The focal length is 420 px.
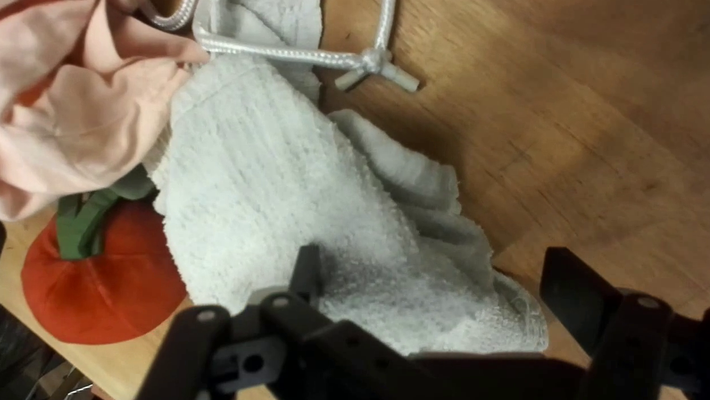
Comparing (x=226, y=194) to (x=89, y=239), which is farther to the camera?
(x=89, y=239)

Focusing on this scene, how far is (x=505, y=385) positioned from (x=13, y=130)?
0.556 feet

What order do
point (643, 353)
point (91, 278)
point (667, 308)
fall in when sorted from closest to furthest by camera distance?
point (643, 353)
point (667, 308)
point (91, 278)

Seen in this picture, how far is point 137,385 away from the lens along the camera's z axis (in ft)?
1.038

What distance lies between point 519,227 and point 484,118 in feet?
0.177

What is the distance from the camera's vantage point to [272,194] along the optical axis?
16.0 cm

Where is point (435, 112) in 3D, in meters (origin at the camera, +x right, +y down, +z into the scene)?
(0.036, -0.040, 0.189)

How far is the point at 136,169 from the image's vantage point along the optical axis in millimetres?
200

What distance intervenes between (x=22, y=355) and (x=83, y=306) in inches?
61.90

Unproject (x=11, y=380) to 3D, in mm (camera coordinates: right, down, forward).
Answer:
(-1163, 611, 1406)

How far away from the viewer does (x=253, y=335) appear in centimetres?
10.9

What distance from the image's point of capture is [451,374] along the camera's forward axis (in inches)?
3.46

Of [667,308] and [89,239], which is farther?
[89,239]

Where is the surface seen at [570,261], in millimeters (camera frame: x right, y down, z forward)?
(74, 21, 143)

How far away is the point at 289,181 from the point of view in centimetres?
15.7

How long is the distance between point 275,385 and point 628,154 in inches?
6.40

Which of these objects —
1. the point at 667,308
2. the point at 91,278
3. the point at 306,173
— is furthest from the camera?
the point at 91,278

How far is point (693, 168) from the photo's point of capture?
0.168m

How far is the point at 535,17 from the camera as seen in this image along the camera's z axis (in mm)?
166

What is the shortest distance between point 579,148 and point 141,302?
21.6cm

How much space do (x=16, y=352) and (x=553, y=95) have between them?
1742 millimetres

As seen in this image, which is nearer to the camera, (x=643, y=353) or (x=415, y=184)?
(x=643, y=353)

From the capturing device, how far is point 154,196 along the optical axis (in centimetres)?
22.2
